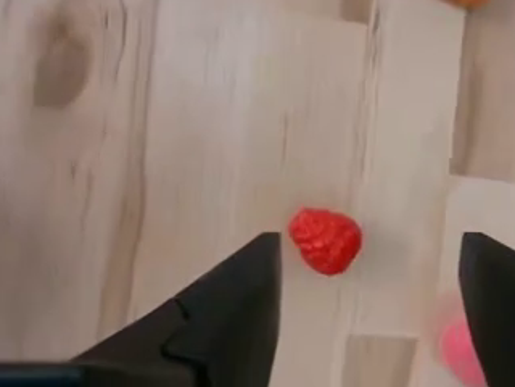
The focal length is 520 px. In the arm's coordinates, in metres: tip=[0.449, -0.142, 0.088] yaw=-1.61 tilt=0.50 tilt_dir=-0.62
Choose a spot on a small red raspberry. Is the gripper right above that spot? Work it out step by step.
Small red raspberry: at (325, 241)
Where the gripper would land: (294, 234)
Gap right in the picture ~ 0.011 m
Gap up in the picture ~ -0.003 m
Picture right, in the arm's axes = (cos(yaw), sin(yaw)) = (cos(-1.61), sin(-1.61)) = (-0.039, -0.999)
Picture up, in the arm's axes = (-sin(yaw), cos(yaw)) = (0.999, -0.039)
Move = gap right * picture right + gap up * picture up = 0.011 * (-0.039, -0.999) + (-0.003) * (0.999, -0.039) = (-0.003, -0.011) m
Goal = tip + move = (0.449, -0.142) + (-0.003, -0.011) = (0.446, -0.153) m
Distance to move = sqrt((-0.003)**2 + (-0.011)**2) = 0.011 m
Lined up (within 0.02 m)? 0.011 < 0.02, so yes
